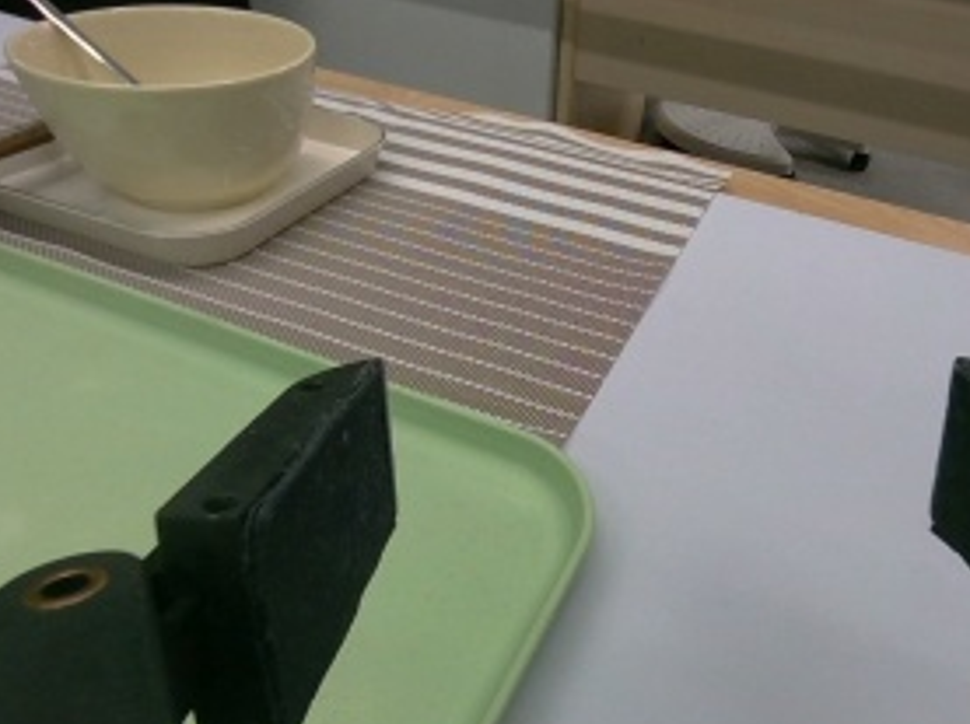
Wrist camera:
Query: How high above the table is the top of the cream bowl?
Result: Its top is 0.068m up.
